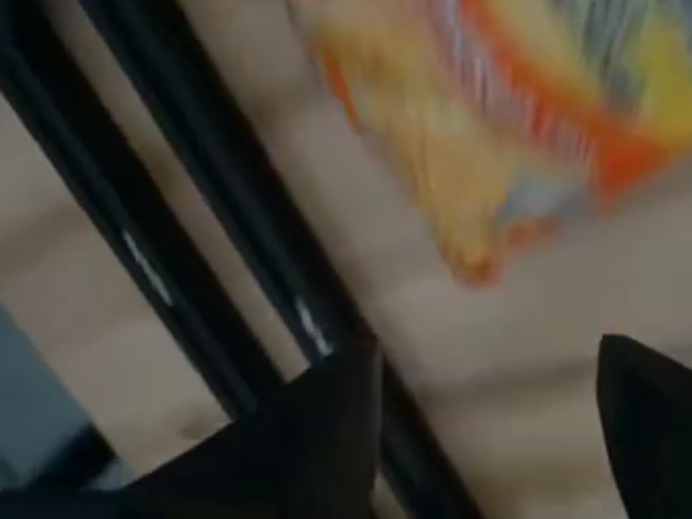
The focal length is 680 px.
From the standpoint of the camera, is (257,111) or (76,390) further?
(76,390)

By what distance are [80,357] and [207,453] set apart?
27.3 cm

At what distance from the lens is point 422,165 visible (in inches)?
7.12

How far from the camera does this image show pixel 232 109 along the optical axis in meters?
0.229

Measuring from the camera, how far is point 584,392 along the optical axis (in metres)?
0.232

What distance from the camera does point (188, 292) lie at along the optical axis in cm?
26.9

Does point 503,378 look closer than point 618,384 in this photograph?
No

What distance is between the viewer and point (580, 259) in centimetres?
20.9

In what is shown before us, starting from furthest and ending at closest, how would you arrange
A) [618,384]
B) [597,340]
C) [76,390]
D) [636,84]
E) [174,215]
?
[76,390] > [174,215] > [597,340] > [636,84] > [618,384]

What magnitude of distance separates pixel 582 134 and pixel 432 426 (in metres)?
0.148

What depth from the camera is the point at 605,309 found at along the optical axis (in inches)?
8.43

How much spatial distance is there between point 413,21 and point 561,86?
1.51 inches

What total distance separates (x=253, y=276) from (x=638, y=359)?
0.178m

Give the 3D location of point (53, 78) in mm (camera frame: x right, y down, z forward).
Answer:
(-98, -62, 243)

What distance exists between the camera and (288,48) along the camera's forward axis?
0.705 feet

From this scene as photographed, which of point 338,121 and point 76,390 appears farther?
point 76,390

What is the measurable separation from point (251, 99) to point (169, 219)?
0.204 ft

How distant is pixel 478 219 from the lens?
183mm

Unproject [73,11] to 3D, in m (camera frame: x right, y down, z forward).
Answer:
(-0.085, -0.079, 0.228)

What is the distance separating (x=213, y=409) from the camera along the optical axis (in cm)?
29.7

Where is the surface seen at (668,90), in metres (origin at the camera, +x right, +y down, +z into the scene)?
(0.074, -0.039, 0.147)

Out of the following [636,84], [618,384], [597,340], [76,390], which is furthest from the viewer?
[76,390]

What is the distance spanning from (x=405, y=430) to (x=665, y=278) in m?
0.116
